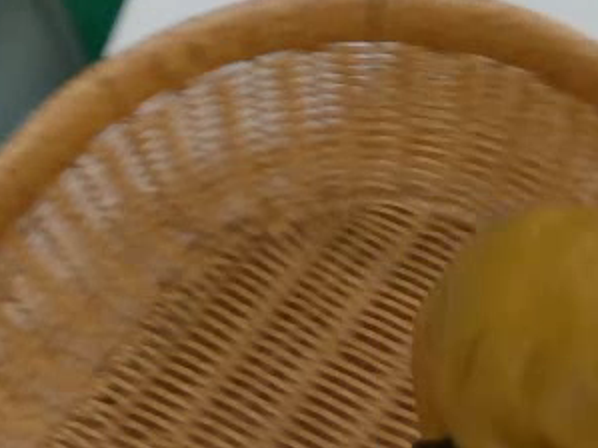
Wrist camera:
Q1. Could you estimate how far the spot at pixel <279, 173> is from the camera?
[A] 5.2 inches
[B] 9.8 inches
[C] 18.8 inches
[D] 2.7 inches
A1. C

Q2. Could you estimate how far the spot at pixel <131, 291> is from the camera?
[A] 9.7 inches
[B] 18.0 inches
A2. B

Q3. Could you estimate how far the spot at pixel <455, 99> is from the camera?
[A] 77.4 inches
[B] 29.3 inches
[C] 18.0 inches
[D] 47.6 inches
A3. C

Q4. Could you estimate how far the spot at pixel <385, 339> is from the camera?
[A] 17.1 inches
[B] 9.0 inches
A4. A

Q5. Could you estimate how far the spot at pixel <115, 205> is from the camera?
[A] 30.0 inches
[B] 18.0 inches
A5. B

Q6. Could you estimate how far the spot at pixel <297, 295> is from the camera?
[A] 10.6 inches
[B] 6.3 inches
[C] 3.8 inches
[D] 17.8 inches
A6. D

